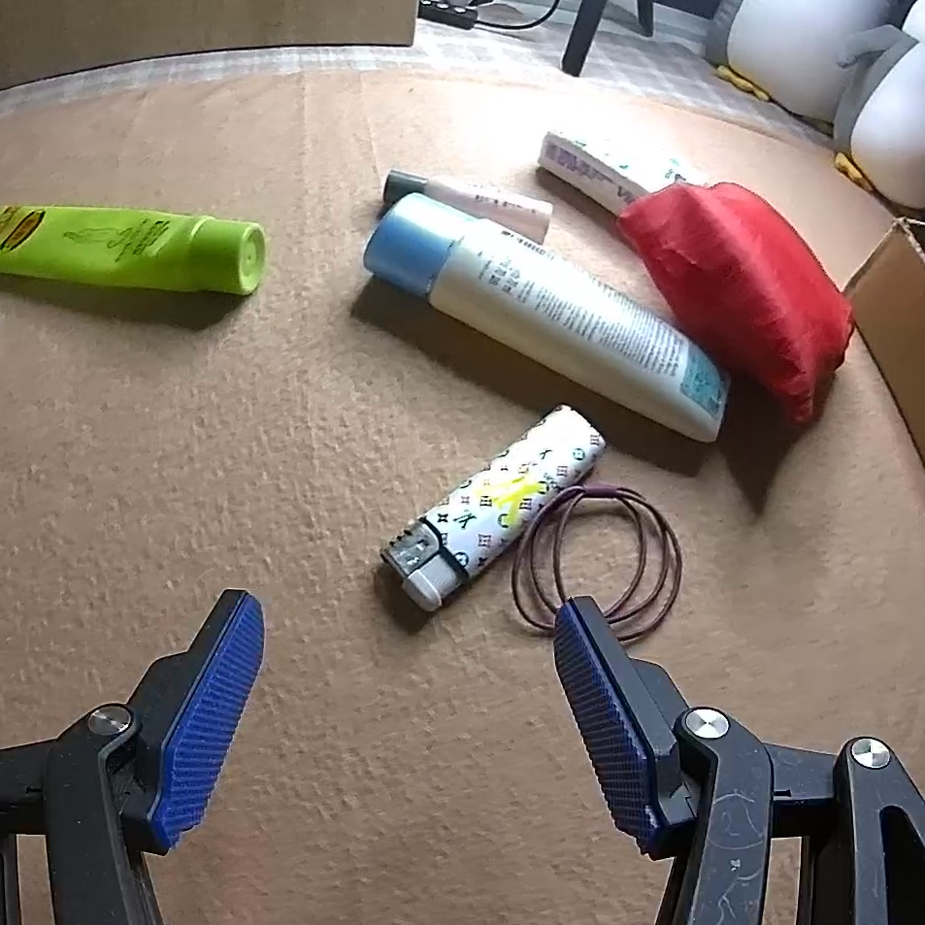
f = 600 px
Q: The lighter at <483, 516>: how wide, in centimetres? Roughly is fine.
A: About 2cm
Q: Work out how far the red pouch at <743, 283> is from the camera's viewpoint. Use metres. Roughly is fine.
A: About 0.19m
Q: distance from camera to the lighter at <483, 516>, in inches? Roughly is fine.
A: About 7in
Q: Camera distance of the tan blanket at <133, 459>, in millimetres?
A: About 178mm
